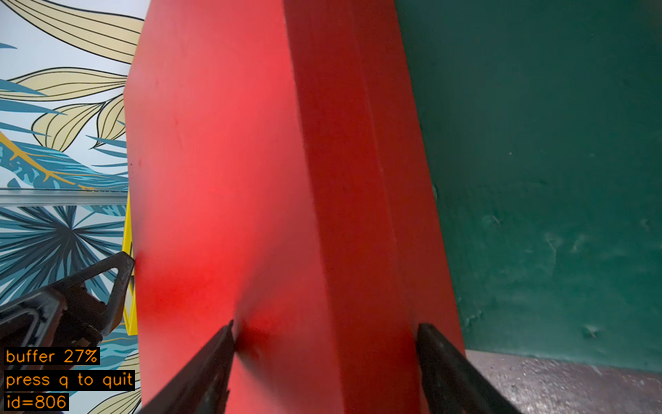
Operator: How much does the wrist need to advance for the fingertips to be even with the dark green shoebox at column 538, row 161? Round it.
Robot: 2 inches
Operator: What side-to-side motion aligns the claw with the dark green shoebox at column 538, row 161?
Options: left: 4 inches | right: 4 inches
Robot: right: 4 inches
